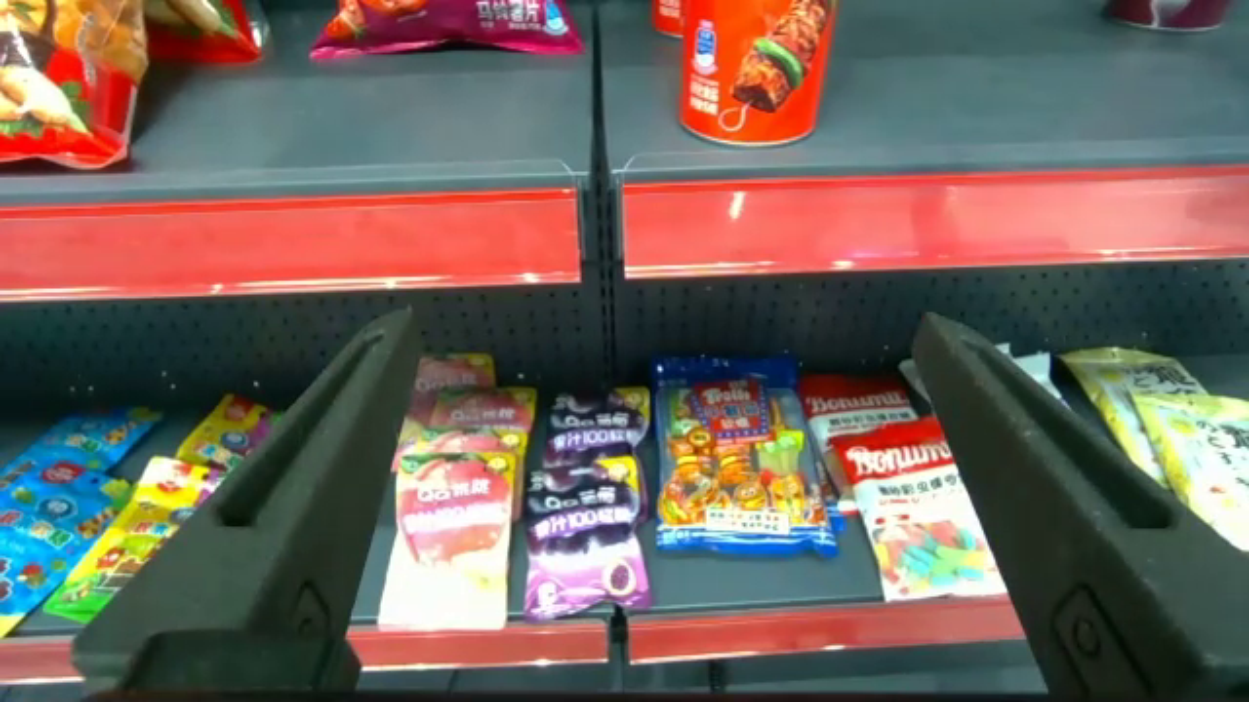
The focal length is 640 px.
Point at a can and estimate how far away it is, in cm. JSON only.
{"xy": [756, 39], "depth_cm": 26.3}
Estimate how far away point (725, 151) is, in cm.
28.5
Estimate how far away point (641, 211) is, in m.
0.269
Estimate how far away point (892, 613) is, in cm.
56.9
